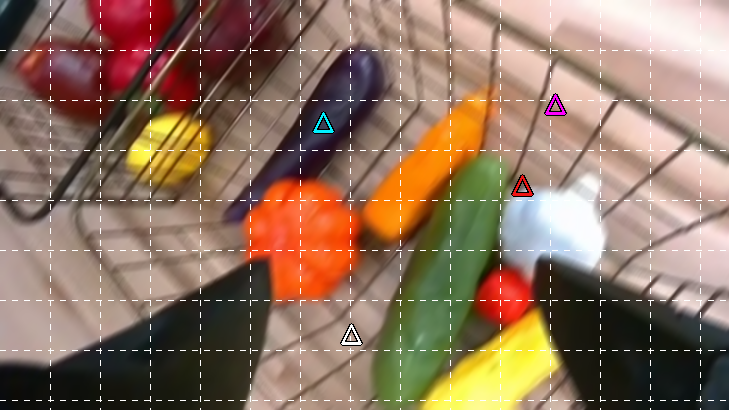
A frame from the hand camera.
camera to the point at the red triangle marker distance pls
The camera is 28.5cm from the point at the red triangle marker.
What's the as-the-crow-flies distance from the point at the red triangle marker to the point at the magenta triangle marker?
approx 6.0cm
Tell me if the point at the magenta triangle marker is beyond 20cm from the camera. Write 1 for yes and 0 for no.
1
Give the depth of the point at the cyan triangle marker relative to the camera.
Around 30.0cm.
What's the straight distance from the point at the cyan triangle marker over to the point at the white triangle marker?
Approximately 15.4cm.
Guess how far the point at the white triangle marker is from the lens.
The point at the white triangle marker sits about 31.0cm away.
